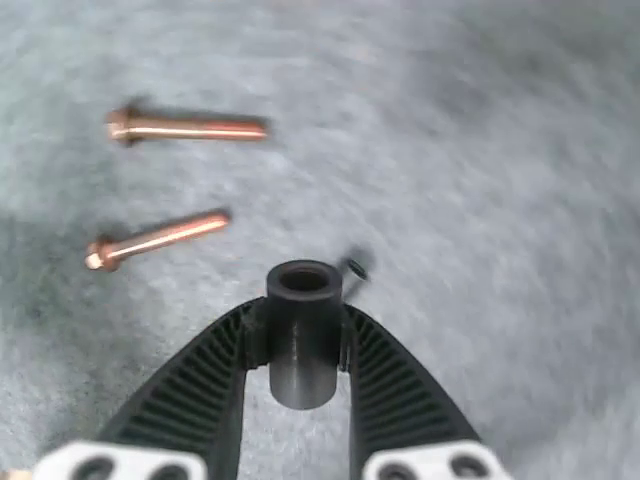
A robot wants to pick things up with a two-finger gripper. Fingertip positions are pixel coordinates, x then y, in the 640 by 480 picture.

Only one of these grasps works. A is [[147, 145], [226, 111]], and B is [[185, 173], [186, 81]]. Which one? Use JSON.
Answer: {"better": "B", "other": "too_narrow"}

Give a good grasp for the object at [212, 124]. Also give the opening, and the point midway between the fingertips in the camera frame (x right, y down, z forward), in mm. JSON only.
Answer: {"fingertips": [[192, 94], [192, 161]], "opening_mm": 32, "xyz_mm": [-68, -55, 224]}

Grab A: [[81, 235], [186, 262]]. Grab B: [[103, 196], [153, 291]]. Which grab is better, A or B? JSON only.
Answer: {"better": "B", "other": "slips"}

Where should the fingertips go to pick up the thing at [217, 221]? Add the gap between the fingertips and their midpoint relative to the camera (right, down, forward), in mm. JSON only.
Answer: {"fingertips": [[150, 208], [177, 262]], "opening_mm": 32, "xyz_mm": [-88, -2, 241]}

